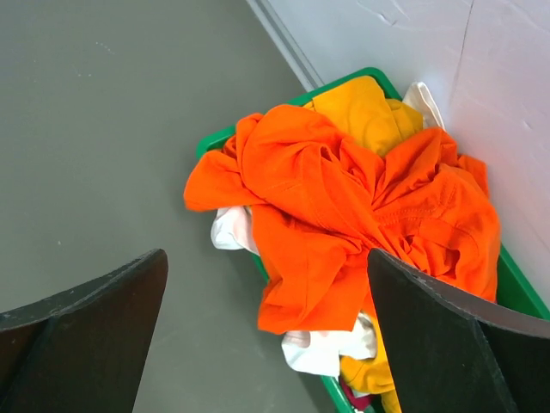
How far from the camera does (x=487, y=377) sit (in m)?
0.067

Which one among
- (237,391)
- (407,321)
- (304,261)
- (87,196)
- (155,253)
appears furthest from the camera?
(87,196)

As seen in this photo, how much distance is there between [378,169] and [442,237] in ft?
0.293

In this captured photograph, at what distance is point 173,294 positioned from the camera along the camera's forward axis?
0.363m

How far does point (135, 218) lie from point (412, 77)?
0.347 meters

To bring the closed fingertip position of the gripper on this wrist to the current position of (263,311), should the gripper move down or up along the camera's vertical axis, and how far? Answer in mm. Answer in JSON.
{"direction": "down", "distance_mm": 67}

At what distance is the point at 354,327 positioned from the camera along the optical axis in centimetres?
30.0

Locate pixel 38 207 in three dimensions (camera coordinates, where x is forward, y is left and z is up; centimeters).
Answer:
(36.7, 26.1, 0.2)

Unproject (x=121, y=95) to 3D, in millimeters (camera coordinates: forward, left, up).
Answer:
(418, 192, 142)

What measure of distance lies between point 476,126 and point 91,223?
416 mm

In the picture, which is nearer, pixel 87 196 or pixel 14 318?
pixel 14 318

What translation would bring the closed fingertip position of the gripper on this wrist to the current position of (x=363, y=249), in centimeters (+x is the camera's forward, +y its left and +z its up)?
(15.3, -8.3, -1.6)

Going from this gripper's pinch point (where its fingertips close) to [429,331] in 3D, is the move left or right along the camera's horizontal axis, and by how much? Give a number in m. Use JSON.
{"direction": "right", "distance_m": 0.046}

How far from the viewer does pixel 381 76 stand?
402mm

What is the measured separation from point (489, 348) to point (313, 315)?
0.215 m

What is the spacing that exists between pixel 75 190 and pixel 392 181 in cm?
34.7

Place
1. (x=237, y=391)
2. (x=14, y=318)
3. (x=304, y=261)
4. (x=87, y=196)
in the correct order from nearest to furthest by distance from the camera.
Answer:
(x=14, y=318)
(x=304, y=261)
(x=237, y=391)
(x=87, y=196)

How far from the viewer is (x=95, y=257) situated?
1.187ft

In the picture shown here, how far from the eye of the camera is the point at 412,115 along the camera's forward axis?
0.367 meters

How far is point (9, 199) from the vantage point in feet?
1.198

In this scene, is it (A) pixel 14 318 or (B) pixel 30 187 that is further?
(B) pixel 30 187

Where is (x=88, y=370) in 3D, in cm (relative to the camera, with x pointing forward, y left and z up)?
(8.4, 4.7, -4.1)

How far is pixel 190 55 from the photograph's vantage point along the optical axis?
449 mm

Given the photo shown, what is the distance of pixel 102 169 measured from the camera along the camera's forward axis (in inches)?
15.32

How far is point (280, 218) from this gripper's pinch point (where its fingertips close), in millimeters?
164

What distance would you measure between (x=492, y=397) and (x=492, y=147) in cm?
32.5

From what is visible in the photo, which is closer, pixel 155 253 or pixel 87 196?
pixel 155 253
